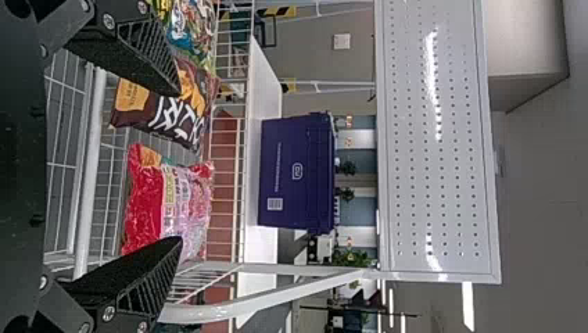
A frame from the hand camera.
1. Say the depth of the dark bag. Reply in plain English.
The camera is 0.4 m from the dark bag.
